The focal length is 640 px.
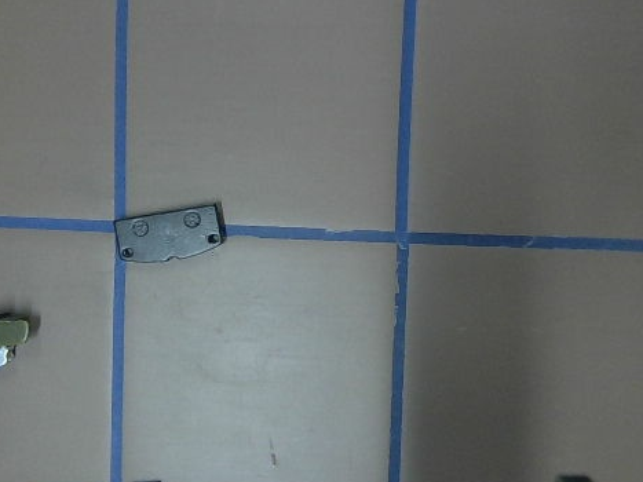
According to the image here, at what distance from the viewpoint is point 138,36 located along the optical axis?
20.93 inches

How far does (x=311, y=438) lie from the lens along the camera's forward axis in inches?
21.08

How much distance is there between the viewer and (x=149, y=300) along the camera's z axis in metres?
0.539

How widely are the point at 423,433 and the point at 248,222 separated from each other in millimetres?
229

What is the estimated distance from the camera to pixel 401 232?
0.526m

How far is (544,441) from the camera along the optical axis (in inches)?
20.70

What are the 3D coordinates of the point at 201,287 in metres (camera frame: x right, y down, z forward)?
(-0.101, 0.039, 0.536)

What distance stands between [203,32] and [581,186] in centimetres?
33.3

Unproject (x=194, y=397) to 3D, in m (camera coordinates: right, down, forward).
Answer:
(-0.108, 0.134, 0.539)

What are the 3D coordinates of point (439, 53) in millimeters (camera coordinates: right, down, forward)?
(95, -151, 520)

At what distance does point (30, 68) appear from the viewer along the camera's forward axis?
53.7 cm

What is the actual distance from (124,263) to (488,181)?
1.019 feet

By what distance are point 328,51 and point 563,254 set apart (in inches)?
9.93

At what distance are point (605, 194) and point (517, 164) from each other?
74 mm

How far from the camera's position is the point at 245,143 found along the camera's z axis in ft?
1.739

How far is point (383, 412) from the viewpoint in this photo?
1.744ft

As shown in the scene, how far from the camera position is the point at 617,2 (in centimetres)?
51.2

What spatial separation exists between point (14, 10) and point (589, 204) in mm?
503
